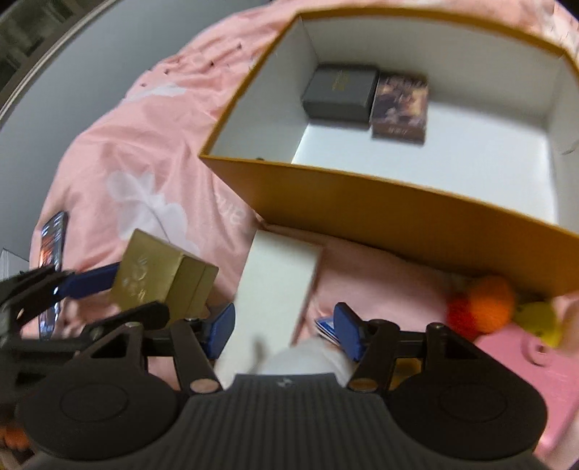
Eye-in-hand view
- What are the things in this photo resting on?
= They are resting on a pink cloth with a pale flower pattern.
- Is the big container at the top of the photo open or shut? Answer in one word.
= Open
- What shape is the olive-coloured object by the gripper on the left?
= Boxy, like a small block
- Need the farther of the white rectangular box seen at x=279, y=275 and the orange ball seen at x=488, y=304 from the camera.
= white rectangular box
